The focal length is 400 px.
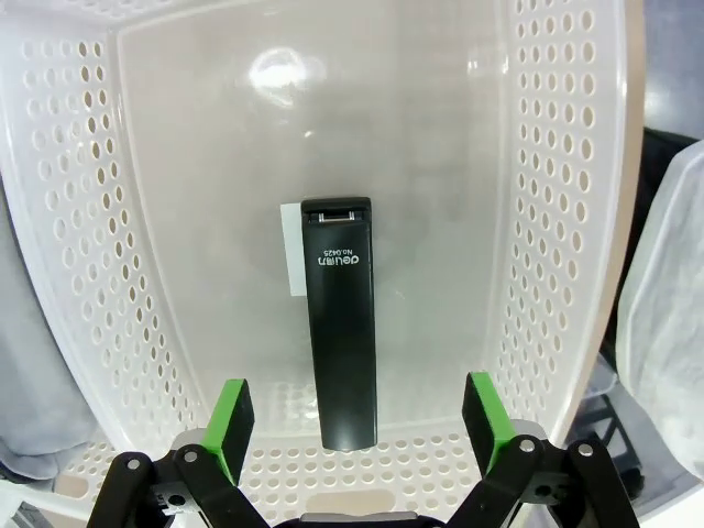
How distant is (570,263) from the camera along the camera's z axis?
0.146m

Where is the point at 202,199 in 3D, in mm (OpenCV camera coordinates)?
(-73, -35, 181)

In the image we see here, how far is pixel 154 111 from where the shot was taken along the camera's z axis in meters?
0.160

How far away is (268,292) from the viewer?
20.5cm

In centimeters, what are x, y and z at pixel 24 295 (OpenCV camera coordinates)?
(-21.0, 1.5, 19.3)

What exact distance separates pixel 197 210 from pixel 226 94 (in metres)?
0.058

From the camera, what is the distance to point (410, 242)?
197 millimetres

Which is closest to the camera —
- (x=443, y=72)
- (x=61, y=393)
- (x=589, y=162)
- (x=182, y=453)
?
(x=182, y=453)

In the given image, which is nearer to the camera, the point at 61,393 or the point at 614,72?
the point at 614,72

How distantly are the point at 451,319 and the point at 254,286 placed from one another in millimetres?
109

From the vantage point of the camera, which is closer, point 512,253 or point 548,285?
point 548,285

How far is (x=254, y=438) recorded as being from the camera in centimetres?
25.1

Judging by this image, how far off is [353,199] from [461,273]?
7.3 centimetres

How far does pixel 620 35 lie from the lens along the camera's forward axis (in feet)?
0.300

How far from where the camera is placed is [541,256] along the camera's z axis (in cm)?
16.6

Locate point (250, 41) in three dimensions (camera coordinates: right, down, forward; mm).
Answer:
(-45, -101, 150)

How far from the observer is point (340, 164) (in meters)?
0.178

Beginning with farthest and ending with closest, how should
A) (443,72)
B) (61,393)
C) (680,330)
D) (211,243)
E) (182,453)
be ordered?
1. (680,330)
2. (61,393)
3. (211,243)
4. (443,72)
5. (182,453)

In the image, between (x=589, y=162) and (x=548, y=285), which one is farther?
(x=548, y=285)

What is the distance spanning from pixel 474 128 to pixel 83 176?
176 millimetres

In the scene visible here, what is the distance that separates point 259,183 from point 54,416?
0.218m

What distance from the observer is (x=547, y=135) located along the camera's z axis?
14.6 centimetres

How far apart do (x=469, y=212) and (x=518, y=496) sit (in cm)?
14.3
